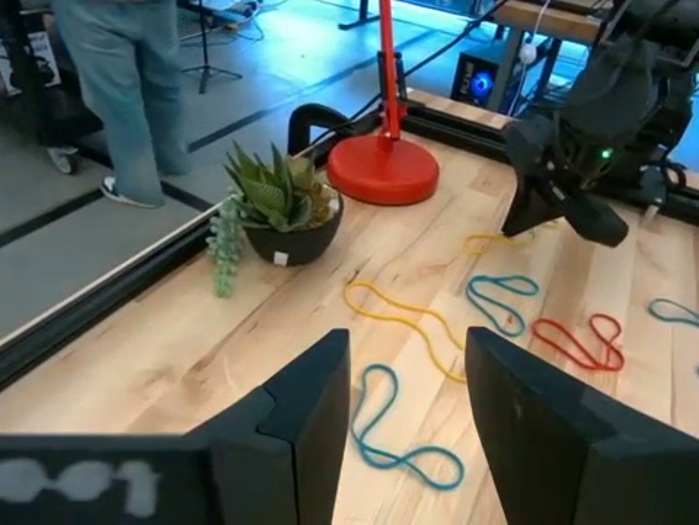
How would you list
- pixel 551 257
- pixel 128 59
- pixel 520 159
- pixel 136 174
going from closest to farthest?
pixel 520 159 → pixel 551 257 → pixel 128 59 → pixel 136 174

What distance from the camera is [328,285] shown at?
0.465 m

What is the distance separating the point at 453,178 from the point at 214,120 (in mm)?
2477

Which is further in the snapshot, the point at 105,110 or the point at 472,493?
the point at 105,110

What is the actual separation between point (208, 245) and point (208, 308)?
0.287ft

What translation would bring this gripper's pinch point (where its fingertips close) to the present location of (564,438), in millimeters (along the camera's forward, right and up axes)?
(-45, 15, -4)

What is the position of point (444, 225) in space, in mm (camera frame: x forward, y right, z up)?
(567, 116, 45)

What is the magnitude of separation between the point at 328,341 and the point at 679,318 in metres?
0.506

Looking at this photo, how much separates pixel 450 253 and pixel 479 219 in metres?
0.089

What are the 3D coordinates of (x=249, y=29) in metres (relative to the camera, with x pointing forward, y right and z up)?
(4.404, -0.916, 2.146)

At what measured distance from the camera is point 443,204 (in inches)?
23.79

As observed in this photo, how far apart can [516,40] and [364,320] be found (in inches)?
77.70

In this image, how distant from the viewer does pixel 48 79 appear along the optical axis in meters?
2.282

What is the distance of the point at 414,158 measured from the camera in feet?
2.101

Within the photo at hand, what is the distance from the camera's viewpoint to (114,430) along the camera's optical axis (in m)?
0.330

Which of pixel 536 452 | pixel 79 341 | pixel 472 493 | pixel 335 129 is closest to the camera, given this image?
pixel 536 452

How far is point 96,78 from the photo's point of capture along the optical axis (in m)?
1.604

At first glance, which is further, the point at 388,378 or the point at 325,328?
the point at 325,328

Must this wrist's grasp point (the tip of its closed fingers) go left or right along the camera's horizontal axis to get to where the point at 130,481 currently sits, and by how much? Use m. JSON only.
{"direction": "left", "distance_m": 0.031}

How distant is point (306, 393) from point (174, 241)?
1.407 ft

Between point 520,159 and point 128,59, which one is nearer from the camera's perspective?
point 520,159

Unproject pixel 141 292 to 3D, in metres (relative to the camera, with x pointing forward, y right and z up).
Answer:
(0.437, -0.188, -0.027)

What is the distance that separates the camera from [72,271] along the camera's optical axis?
1697 mm

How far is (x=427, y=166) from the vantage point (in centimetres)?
62.6

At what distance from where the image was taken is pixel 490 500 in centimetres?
30.9

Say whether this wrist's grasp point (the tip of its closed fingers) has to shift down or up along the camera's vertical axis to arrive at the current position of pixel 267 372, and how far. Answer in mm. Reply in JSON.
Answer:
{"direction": "down", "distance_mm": 67}

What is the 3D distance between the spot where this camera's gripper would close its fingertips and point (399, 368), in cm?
29.3
